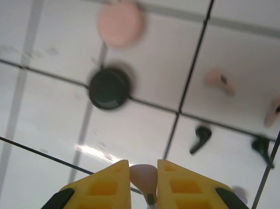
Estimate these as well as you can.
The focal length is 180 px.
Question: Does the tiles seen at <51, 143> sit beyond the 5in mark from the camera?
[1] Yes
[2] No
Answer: [1]

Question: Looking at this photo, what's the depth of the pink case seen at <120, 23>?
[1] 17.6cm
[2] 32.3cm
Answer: [1]

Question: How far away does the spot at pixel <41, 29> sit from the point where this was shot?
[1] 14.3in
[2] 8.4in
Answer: [2]

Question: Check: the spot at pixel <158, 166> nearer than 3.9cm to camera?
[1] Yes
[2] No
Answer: [2]

